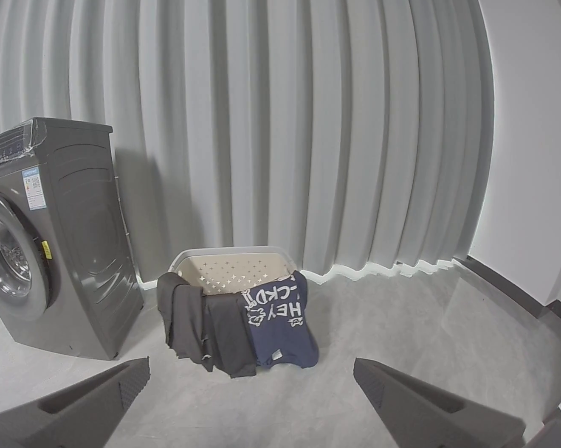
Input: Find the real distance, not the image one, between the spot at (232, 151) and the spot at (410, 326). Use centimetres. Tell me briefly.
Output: Best guess: 114.6 cm.
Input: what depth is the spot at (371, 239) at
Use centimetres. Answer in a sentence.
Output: I'd estimate 127.4 cm.
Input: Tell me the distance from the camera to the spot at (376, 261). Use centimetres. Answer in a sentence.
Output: It's 135.0 cm away.
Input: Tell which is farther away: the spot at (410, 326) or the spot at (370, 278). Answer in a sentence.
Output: That would be the spot at (370, 278).
